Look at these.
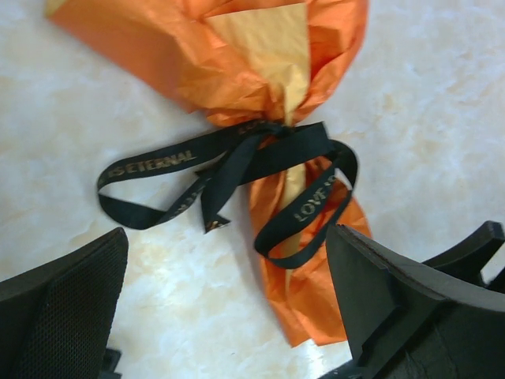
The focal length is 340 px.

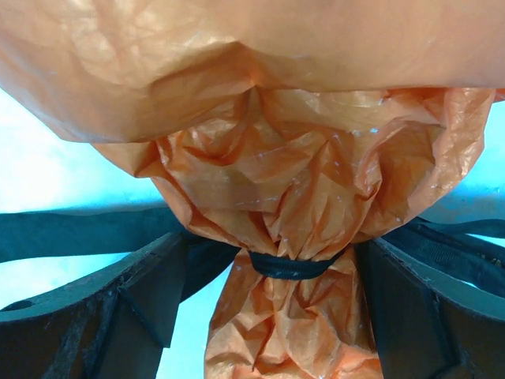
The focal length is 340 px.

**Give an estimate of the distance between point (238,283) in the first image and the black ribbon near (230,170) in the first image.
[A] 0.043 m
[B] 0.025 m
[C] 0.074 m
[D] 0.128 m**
D

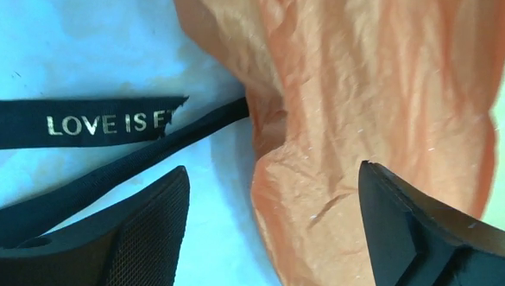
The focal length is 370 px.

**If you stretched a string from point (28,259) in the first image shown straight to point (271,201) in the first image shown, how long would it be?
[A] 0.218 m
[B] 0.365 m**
A

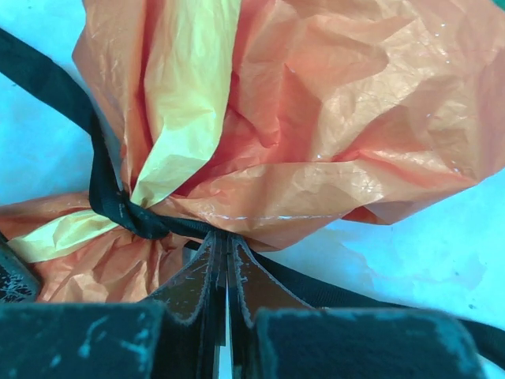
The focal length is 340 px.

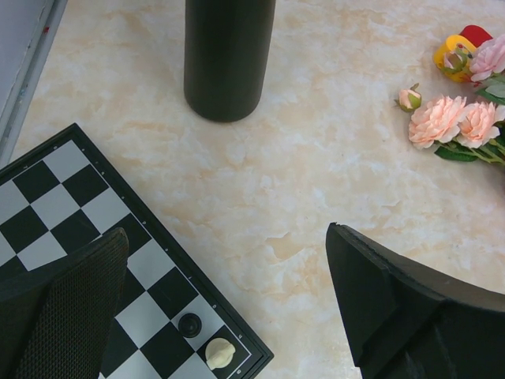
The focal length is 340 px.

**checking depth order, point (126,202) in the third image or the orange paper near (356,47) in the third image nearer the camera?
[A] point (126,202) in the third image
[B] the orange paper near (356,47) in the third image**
A

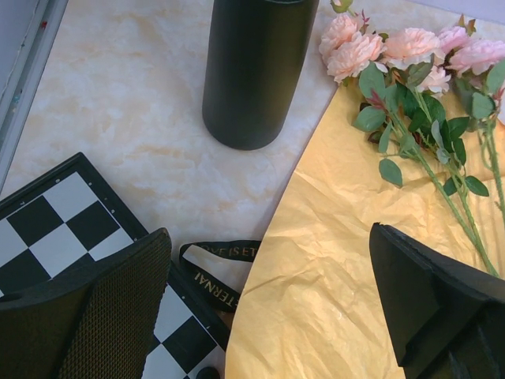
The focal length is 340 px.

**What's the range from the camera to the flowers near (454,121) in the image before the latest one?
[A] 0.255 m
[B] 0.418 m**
B

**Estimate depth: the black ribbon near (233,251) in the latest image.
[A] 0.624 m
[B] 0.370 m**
B

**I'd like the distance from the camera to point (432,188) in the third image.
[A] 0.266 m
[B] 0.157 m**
A

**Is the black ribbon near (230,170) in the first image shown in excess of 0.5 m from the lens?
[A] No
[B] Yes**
A

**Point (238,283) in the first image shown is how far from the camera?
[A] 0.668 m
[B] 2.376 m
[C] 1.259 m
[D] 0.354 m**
D

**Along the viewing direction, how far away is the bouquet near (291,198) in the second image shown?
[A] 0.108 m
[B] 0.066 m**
A

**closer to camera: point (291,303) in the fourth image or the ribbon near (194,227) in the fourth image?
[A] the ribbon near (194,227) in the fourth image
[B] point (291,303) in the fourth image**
B

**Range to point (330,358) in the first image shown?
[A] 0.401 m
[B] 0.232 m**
A

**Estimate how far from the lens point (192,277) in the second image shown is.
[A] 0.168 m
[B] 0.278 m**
A

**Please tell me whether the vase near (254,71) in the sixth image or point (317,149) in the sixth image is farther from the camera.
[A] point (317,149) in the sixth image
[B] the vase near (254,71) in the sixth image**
A

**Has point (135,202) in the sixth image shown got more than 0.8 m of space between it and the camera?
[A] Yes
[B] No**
B

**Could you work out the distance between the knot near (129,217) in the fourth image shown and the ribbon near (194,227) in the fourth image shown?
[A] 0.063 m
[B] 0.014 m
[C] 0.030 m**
C

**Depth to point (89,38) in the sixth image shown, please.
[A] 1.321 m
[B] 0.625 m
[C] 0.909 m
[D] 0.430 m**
D

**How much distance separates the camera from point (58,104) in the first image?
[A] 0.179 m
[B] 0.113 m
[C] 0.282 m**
C

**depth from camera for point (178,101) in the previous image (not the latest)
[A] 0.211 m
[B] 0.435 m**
B

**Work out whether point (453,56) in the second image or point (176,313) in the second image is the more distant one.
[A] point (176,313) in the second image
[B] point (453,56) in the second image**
A

